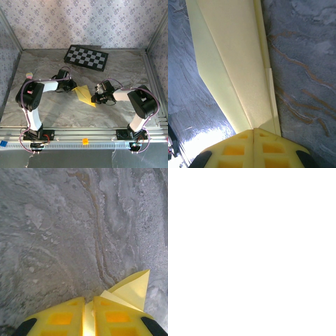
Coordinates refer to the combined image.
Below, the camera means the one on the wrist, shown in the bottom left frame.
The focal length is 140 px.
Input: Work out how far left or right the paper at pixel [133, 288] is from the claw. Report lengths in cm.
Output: right by 4.5
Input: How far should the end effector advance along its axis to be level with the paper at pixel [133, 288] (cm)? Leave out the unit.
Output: 3.8
